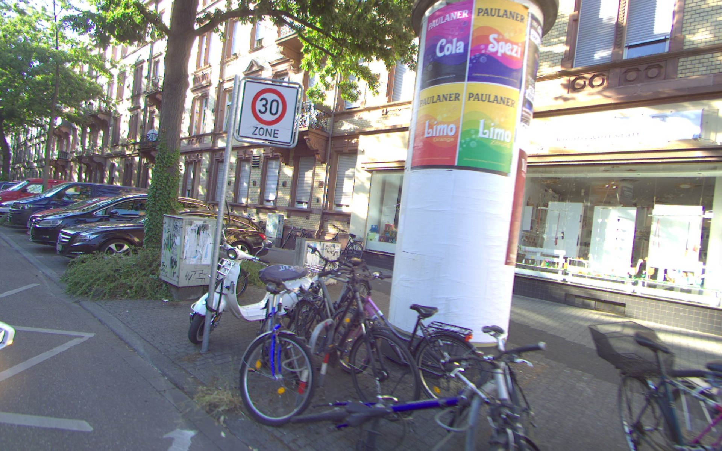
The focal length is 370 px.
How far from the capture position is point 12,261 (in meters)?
8.11

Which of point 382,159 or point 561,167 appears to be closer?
point 561,167

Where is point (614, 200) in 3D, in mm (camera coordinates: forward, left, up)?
(13469, -9153, 1218)

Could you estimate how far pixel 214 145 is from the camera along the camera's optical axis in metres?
20.4

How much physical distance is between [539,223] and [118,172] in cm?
3220

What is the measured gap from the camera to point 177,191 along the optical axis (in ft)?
23.7

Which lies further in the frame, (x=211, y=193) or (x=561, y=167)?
(x=211, y=193)

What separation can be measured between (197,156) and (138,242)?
14534 mm

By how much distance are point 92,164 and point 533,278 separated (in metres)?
40.4

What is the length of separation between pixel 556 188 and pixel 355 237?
7.00 m

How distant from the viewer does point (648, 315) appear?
7.67 metres

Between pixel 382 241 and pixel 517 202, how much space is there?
876 cm

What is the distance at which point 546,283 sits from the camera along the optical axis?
8972mm

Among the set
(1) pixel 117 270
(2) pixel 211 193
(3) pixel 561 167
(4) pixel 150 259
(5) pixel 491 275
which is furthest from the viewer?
(2) pixel 211 193

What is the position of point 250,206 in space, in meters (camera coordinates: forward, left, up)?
(17.76, 5.37, 1.36)

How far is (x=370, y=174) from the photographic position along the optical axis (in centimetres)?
1277

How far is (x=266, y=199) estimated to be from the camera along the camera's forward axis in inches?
683

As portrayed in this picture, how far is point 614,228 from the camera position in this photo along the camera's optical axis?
29.1 feet

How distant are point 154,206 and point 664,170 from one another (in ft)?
36.5

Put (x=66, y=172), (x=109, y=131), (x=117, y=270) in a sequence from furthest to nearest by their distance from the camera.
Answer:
(x=66, y=172) > (x=109, y=131) > (x=117, y=270)

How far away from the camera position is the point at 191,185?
71.4ft

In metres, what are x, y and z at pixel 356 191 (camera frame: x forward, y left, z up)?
(13.13, 0.21, 1.50)

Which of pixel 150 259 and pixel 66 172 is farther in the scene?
pixel 66 172
